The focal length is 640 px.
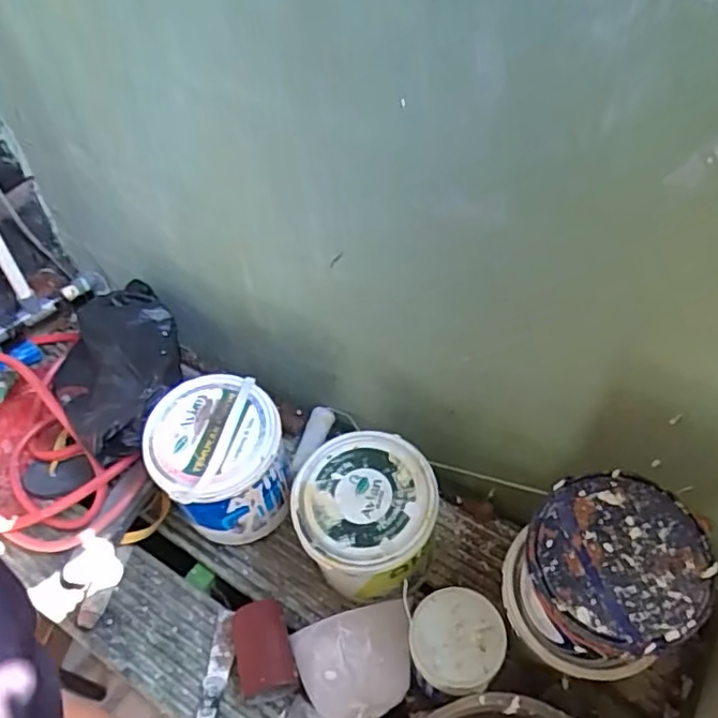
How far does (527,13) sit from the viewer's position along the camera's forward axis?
1.515 feet

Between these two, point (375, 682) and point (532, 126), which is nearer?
point (532, 126)

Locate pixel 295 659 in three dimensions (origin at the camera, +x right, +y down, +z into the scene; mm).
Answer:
(-83, 389, 834)

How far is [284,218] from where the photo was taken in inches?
30.72

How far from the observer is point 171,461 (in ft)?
2.74

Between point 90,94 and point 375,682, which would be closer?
point 375,682

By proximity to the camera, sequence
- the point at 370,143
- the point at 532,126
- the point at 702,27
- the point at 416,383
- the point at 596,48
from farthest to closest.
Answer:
the point at 416,383 > the point at 370,143 > the point at 532,126 > the point at 596,48 > the point at 702,27

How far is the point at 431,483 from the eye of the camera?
793 millimetres

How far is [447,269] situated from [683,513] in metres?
0.33

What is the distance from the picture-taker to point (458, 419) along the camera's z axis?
2.856 ft

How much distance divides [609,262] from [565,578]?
0.28 meters

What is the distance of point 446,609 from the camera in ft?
2.45

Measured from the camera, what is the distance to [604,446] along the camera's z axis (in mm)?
743

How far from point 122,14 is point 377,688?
2.797ft

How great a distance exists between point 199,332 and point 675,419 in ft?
2.44

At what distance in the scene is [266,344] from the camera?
3.292 ft

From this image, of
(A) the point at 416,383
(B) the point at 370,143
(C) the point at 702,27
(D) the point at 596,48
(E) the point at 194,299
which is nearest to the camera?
(C) the point at 702,27

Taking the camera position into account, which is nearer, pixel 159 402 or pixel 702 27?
pixel 702 27

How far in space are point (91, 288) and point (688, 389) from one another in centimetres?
94.9

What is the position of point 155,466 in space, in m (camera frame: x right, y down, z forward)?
(-0.264, 0.140, 0.839)

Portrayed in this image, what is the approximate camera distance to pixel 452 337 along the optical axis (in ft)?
2.49

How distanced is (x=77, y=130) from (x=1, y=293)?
32.2 centimetres

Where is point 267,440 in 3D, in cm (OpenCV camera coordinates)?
(-11.9, 10.6, 83.4)
